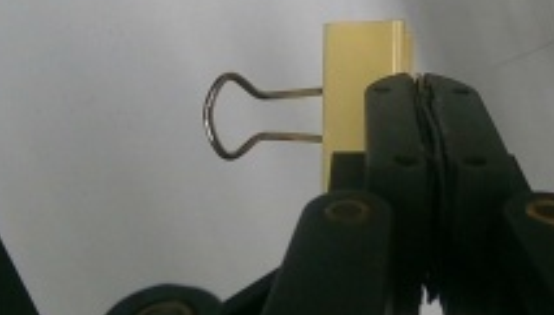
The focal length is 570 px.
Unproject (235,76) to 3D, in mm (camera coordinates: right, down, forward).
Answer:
(-15, -31, 223)

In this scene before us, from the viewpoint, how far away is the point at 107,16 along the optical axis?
0.228 meters

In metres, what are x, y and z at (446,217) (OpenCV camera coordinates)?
(0.025, 0.009, 0.082)

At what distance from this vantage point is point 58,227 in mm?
250

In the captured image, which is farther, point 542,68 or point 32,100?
point 32,100

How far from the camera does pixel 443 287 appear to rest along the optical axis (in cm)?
8.4

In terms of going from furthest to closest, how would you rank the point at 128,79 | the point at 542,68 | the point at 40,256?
the point at 40,256 > the point at 128,79 > the point at 542,68

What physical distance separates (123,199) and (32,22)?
0.078 meters

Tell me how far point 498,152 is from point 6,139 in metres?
0.216

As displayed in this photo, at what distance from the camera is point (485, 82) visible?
0.673ft

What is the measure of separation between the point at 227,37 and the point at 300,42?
2.8 centimetres

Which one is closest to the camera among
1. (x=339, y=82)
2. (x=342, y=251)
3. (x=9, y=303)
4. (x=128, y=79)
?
(x=342, y=251)

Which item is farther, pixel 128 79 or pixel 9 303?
pixel 9 303

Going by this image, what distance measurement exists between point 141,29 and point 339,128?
0.138m

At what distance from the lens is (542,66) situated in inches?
7.87

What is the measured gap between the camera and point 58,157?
244mm

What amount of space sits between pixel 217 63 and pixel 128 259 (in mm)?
89

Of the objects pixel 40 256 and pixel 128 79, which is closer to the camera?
pixel 128 79

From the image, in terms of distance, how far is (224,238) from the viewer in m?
0.239

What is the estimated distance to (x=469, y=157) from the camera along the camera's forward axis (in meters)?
0.081

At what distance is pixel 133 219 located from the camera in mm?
244

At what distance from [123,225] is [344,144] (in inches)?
6.12

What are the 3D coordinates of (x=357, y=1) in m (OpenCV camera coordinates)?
(0.031, -0.059, 0.209)
